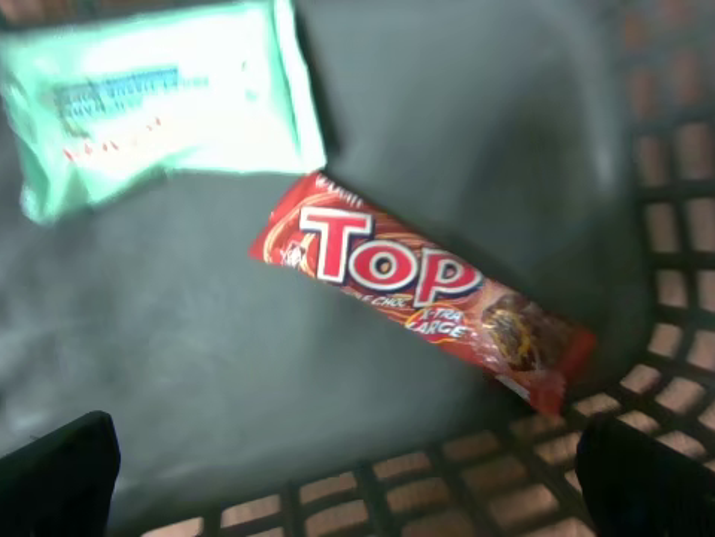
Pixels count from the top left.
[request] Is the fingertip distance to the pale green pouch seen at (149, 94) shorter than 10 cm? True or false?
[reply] False
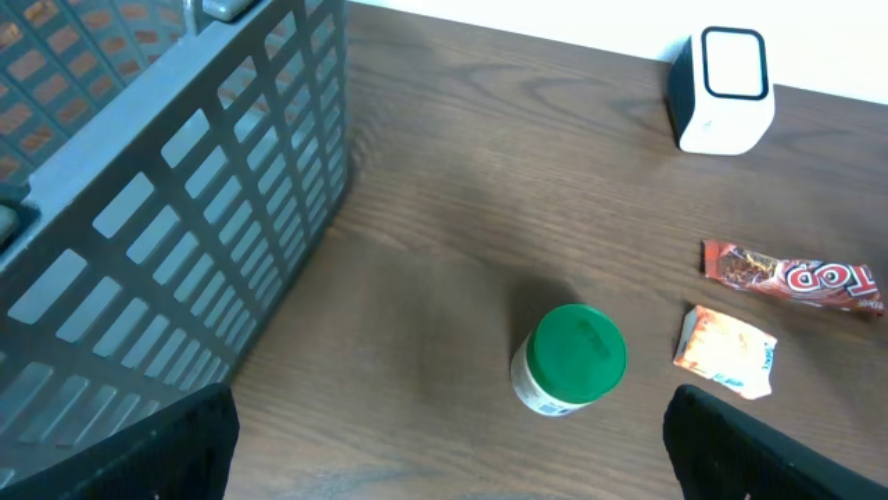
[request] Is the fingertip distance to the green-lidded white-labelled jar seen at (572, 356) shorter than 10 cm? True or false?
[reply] False
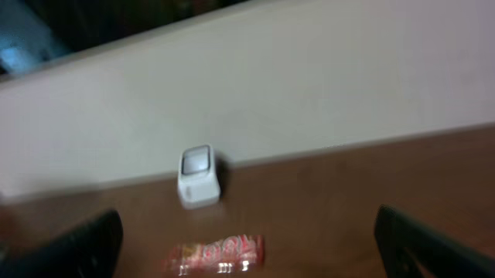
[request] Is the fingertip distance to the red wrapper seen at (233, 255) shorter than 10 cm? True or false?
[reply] False
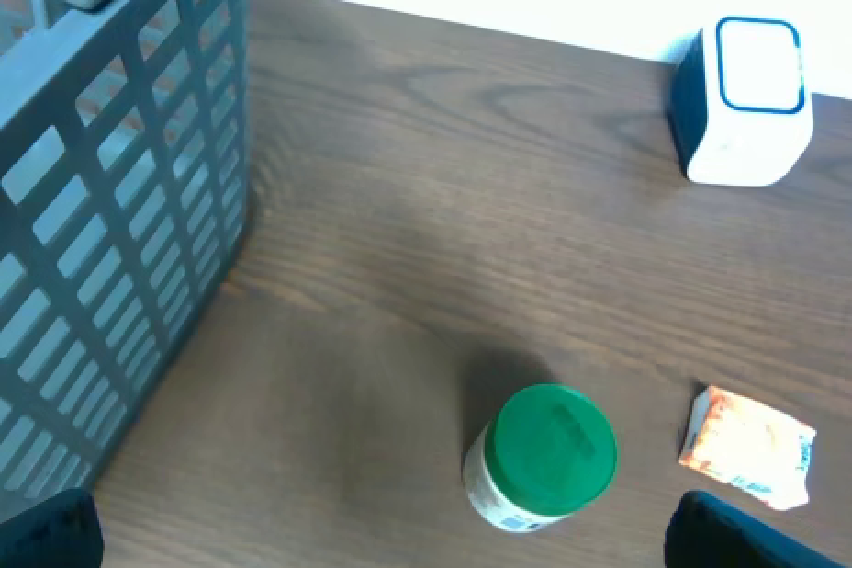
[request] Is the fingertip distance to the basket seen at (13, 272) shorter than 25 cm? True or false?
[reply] True
